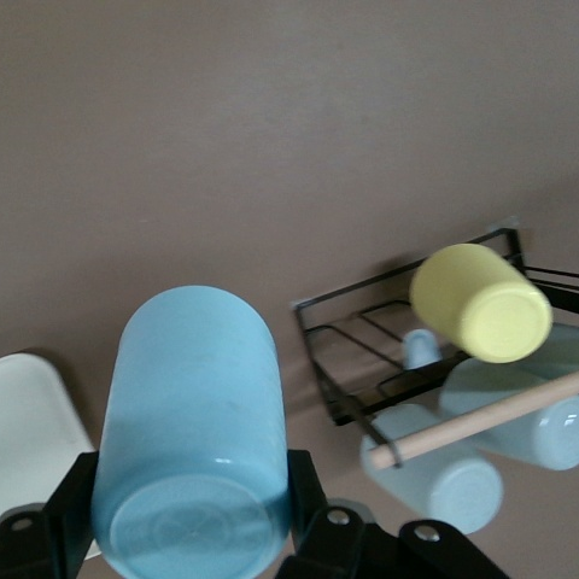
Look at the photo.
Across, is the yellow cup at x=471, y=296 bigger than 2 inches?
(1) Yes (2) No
(1)
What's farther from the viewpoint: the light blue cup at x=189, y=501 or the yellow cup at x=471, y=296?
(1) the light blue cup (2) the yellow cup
(2)
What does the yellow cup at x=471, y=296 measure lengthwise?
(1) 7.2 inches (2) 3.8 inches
(2)
